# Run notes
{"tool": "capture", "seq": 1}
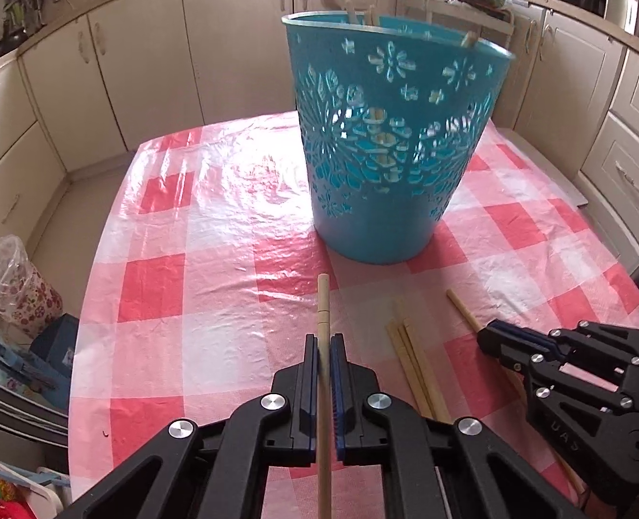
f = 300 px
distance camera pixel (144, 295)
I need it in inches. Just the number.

7.5

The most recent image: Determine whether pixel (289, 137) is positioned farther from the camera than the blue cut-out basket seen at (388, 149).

yep

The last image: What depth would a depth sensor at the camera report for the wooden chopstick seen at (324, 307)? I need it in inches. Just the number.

5.5

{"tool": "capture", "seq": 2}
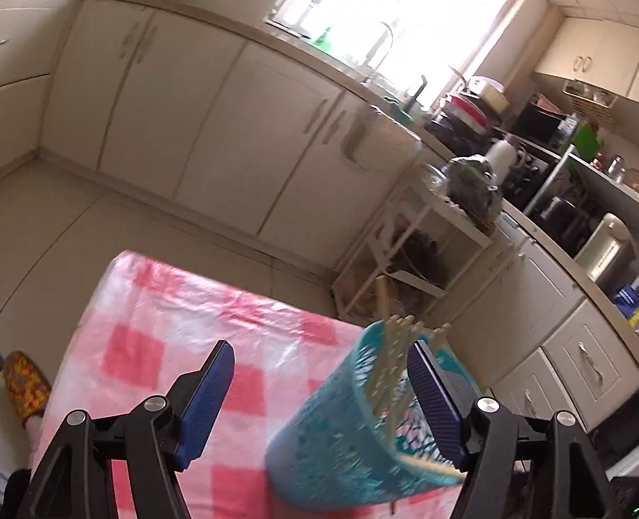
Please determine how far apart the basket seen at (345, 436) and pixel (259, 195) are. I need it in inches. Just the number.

39.9

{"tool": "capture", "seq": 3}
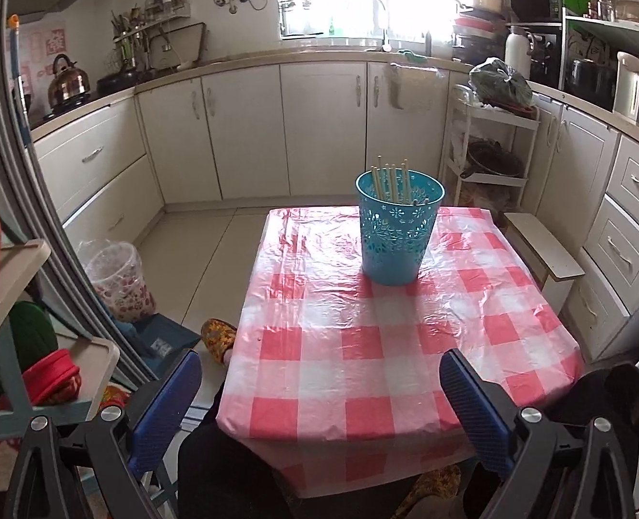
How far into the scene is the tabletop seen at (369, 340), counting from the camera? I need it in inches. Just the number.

15.5

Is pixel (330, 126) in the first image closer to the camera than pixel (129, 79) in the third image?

yep

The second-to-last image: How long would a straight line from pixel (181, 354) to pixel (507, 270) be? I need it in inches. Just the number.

41.2

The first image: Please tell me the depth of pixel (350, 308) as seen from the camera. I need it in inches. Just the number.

7.5

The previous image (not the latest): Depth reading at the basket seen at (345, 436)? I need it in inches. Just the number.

5.5

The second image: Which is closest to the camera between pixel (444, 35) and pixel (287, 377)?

pixel (287, 377)

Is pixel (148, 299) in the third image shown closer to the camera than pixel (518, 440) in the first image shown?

nope

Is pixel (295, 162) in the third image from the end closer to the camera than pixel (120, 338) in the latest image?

yep

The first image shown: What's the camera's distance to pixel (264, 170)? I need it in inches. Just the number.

11.1

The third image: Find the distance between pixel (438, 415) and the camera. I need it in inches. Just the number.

11.6

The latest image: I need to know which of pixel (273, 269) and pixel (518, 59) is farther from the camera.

pixel (518, 59)

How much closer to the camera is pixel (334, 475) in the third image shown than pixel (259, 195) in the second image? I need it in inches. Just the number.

29.3

